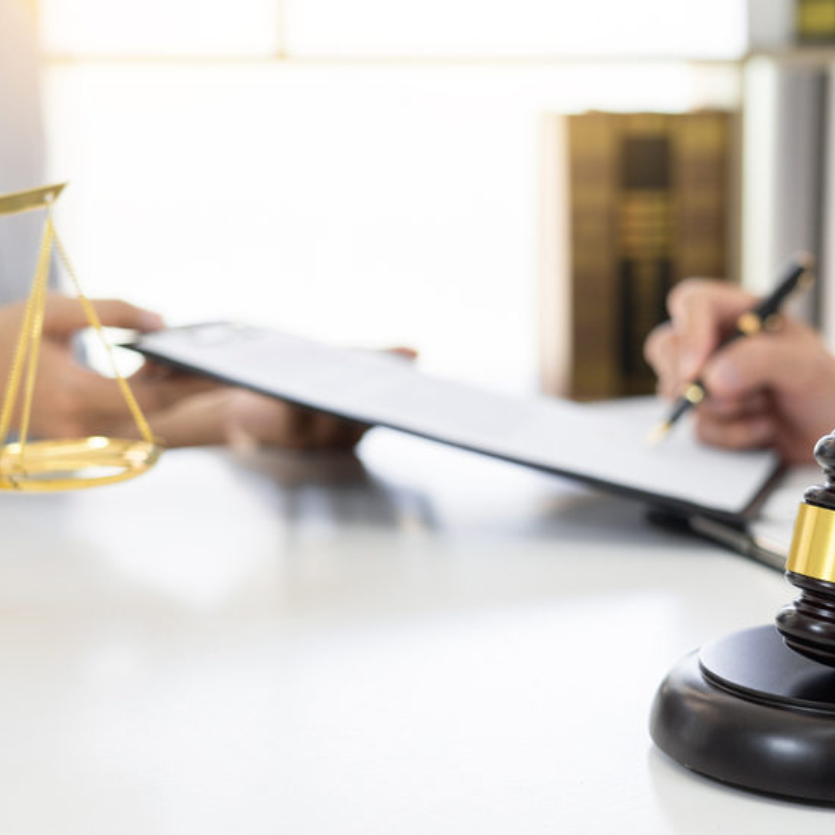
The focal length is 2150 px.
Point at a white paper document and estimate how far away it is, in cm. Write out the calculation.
Position in the image: (476, 418)
Edge pixels: (141, 338), (765, 485)
Size in the image = √((765 - 141)² + (485 - 338)²) = 641 px
Real size ≈ 27.2 cm
Depth = focal length · real size / size in the image = 2150 · 27.2 / 641 = 91.2 cm
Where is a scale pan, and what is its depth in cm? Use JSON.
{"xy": [57, 464], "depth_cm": 80.5}
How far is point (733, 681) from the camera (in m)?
0.632
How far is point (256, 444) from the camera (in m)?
1.091
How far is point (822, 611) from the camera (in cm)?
63.4
